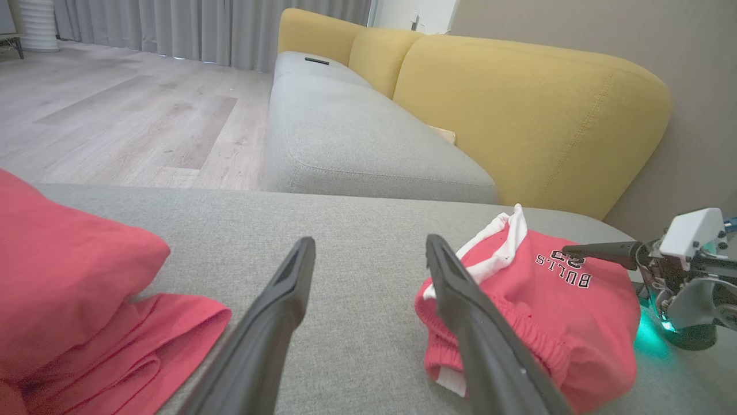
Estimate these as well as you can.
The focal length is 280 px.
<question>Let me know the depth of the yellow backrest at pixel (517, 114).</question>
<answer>74.1 centimetres</answer>
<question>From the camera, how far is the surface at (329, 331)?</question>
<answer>19.8 centimetres</answer>
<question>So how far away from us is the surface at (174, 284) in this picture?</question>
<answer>20.3 centimetres</answer>
